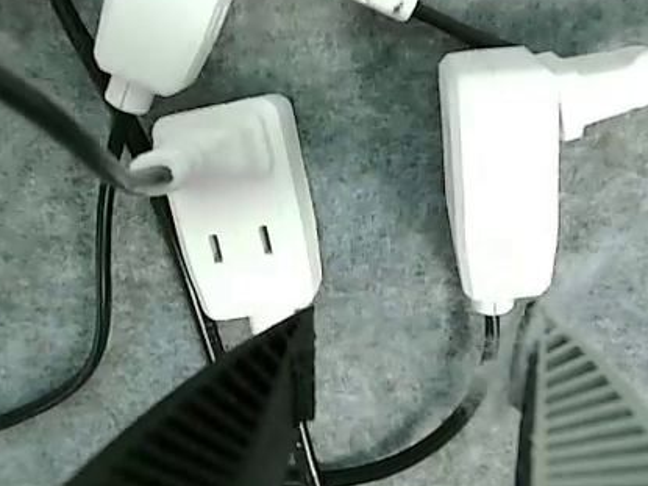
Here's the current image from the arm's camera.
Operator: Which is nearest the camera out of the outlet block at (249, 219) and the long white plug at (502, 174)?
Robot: The long white plug is nearer.
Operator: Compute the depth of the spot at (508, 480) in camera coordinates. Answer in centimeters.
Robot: That's 18.6 centimeters.
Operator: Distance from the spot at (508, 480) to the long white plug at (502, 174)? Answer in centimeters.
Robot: My estimate is 9.3 centimeters.
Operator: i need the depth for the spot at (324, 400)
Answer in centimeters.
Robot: 18.8 centimeters or so.
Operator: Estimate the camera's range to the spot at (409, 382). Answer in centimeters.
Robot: Around 18.3 centimeters.
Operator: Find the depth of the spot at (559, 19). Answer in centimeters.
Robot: The camera is 15.5 centimeters from the spot at (559, 19).
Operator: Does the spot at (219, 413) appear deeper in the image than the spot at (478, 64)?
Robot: No.
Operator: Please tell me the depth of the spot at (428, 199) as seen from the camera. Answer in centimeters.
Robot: 17.0 centimeters, roughly.
